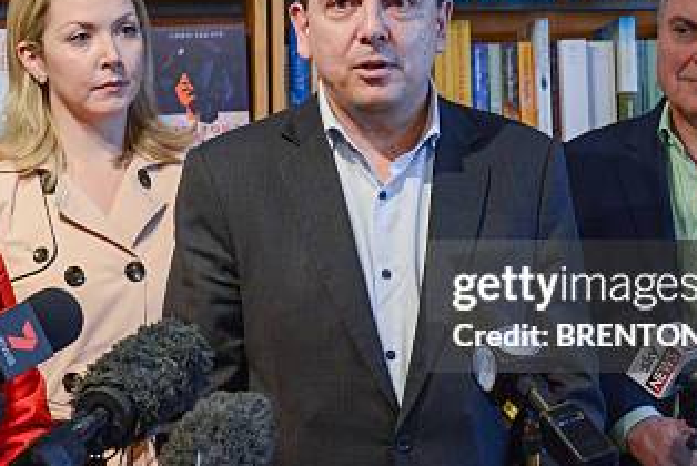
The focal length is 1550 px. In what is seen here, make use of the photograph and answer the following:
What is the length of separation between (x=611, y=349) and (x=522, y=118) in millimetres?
841

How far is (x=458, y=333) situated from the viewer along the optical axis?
1899 millimetres

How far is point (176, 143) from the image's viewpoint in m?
2.39

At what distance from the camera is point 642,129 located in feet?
7.76

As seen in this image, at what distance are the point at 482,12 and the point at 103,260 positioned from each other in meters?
1.23

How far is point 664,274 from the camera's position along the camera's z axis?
228 cm

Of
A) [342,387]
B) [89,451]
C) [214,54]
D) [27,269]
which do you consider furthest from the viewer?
[214,54]

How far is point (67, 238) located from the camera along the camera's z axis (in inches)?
89.0

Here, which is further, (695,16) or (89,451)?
(695,16)

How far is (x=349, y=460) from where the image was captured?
6.17 ft

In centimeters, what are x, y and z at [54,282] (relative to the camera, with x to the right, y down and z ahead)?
(-43, 7, 226)

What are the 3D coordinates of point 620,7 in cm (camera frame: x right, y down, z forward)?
(56, -46, 319)

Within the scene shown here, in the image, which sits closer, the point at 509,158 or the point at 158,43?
the point at 509,158

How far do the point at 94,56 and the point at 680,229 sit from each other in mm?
916

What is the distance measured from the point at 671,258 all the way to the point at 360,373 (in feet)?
2.03

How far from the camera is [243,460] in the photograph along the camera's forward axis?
4.37 ft

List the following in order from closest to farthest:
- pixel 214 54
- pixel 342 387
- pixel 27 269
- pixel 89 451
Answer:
pixel 89 451
pixel 342 387
pixel 27 269
pixel 214 54

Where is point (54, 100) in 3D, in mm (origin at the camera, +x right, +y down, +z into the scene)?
(-456, -205, 2387)

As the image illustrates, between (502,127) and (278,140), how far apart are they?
30cm

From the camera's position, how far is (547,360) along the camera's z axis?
1.82 metres

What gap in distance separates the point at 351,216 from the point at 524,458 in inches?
25.9

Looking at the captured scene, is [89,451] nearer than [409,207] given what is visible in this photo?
Yes

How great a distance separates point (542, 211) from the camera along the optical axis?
1.97 m
